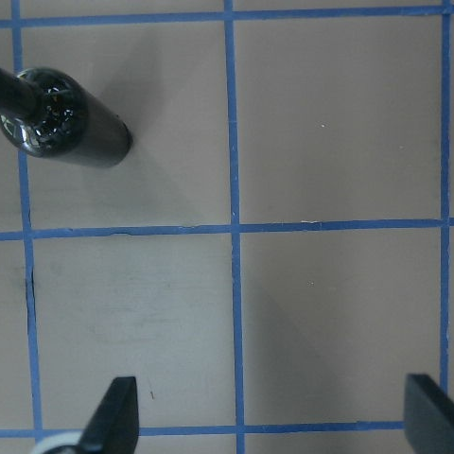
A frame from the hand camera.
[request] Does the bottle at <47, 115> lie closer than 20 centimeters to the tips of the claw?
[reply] no
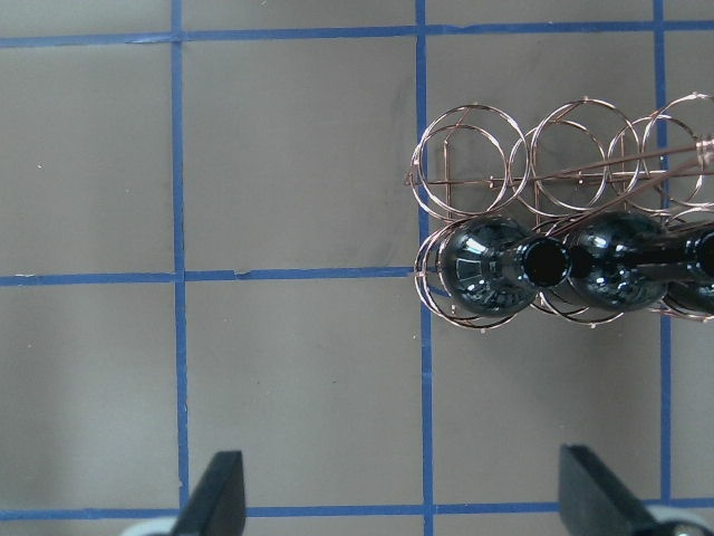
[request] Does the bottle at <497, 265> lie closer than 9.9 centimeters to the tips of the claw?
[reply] no
